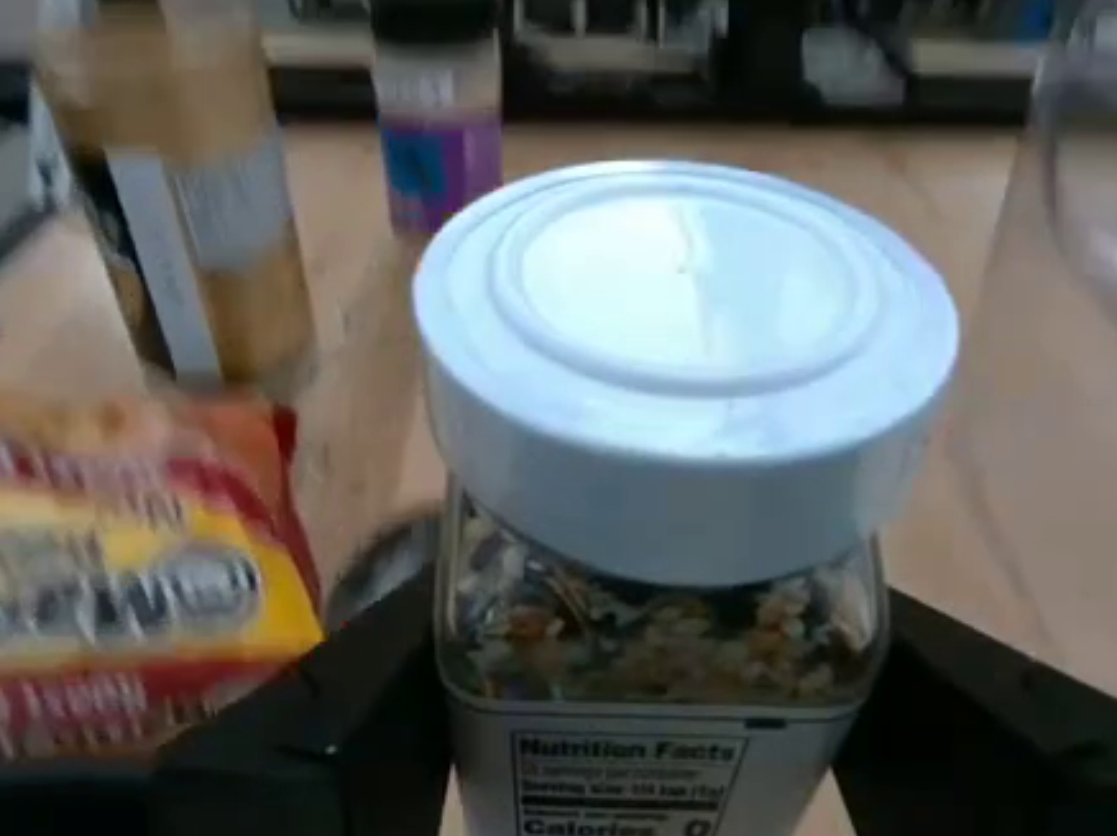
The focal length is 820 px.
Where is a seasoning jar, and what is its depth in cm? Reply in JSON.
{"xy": [688, 331], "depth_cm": 6.2}
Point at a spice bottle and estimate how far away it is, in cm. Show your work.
Pixel: (154, 90)
Edge pixels: (90, 216), (285, 172)
Size in pixels = √((285 - 90)² + (216 - 172)²) = 200 px
Real size ≈ 5.4 cm
Distance from the camera = focal length · real size / size in pixels = 820 · 5.4 / 200 = 22.1 cm
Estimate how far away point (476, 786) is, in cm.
8.4
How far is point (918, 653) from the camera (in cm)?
7.5
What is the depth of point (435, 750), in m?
0.084
